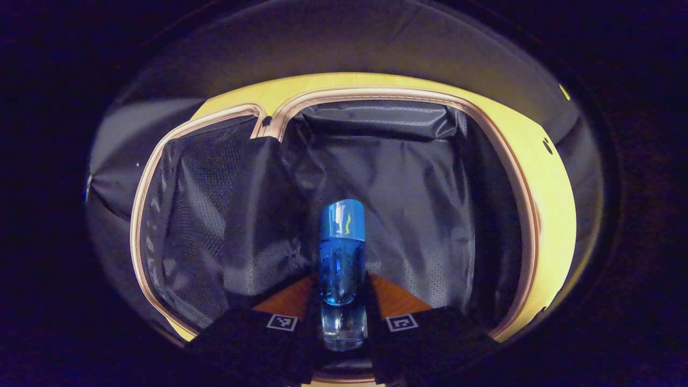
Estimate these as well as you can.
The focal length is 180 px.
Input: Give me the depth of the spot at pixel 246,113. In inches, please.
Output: about 7.2 in
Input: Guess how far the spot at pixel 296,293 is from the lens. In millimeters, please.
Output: about 100 mm
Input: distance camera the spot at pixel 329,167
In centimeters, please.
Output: about 18.5 cm
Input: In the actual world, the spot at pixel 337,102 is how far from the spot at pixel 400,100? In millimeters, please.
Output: about 71 mm
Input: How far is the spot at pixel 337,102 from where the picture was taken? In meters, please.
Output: about 0.161 m
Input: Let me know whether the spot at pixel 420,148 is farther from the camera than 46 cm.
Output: no
